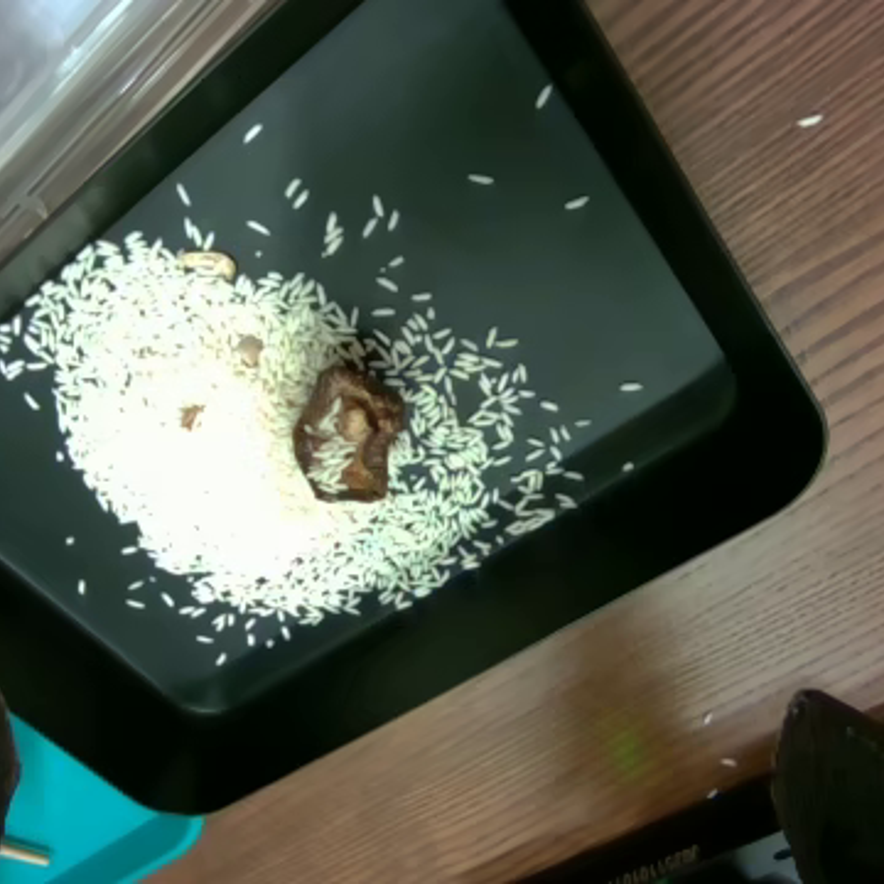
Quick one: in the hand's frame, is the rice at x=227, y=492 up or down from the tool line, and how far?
down by 5.8 cm

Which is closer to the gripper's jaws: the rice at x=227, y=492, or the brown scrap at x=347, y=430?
the brown scrap

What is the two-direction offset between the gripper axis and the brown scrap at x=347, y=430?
left by 1.4 cm / down by 2.6 cm

